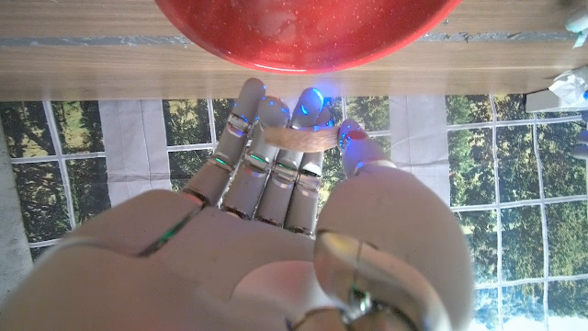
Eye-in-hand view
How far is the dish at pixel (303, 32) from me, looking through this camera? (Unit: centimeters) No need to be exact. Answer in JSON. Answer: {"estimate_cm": 18}
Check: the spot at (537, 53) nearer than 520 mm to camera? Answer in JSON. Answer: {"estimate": true}
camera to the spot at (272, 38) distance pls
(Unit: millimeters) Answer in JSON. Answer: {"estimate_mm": 176}
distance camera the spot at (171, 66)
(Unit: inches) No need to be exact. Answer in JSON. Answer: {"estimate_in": 12}
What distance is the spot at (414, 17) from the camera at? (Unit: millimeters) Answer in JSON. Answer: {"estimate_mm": 140}
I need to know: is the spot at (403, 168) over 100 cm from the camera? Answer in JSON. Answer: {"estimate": false}
